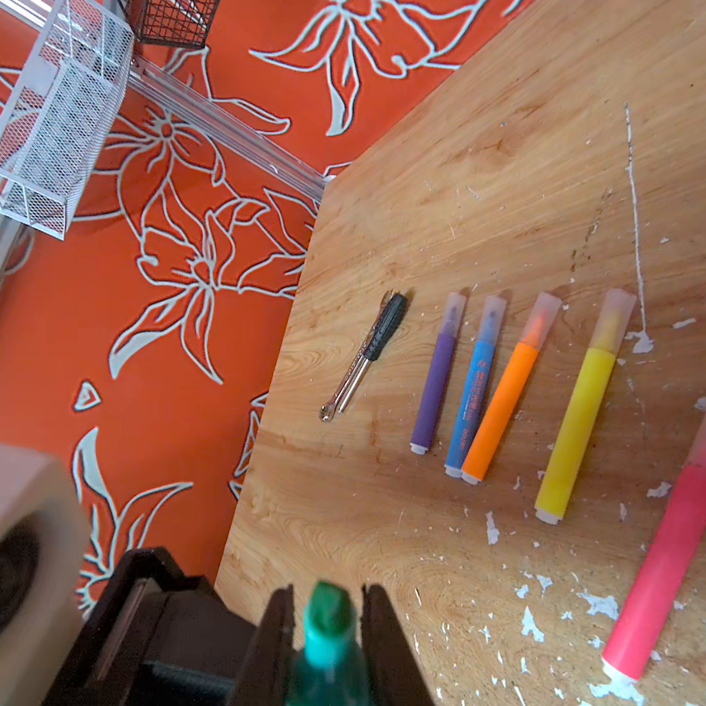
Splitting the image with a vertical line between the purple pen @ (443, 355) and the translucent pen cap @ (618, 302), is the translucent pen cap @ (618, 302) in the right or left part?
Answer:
right
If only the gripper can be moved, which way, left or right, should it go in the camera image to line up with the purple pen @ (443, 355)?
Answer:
right
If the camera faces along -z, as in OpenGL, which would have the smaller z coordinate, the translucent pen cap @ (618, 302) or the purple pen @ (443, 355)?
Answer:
the purple pen
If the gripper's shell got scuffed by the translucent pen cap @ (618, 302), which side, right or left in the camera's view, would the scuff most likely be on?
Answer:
right
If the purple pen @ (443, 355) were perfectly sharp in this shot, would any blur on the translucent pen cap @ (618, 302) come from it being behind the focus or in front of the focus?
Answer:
in front of the focus
